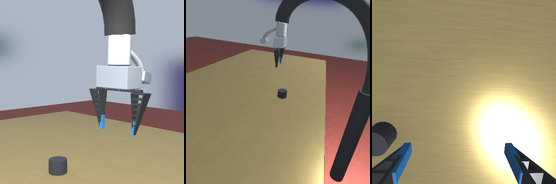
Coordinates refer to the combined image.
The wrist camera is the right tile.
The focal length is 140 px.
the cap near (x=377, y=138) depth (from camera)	19.6cm
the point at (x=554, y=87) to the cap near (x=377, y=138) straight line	27.6cm
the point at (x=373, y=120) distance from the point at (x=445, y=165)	14.8cm
